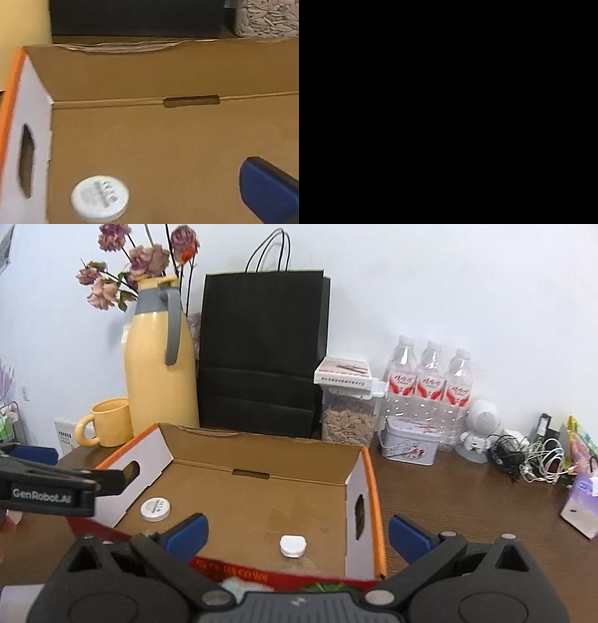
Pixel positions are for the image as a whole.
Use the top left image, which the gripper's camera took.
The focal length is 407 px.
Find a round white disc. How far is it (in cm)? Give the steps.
Position in the image: (101, 197)
Edges: (70, 199), (129, 199)
Span in pixels = 129 − 70 = 59 px
Real span ≈ 4.3 cm
Depth = focal length × real span ÷ span in pixels = 407 × 4.3 ÷ 59 = 29.7 cm
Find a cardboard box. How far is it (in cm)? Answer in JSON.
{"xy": [185, 56], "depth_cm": 38.0}
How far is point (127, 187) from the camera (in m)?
0.309
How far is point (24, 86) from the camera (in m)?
0.329
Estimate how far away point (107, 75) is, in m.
0.384
